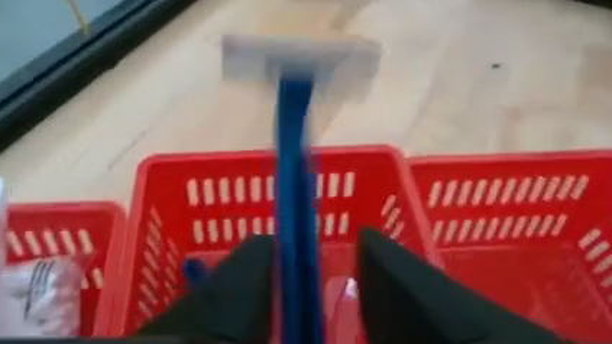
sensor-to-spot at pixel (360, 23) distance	0.383 m
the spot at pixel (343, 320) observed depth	0.213 m
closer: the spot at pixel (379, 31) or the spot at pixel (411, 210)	The spot at pixel (411, 210)
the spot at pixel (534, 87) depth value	0.346 m
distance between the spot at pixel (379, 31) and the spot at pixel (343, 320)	0.248 m
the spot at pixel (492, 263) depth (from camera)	0.242 m
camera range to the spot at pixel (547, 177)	0.225 m
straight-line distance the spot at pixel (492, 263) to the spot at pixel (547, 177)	0.050 m
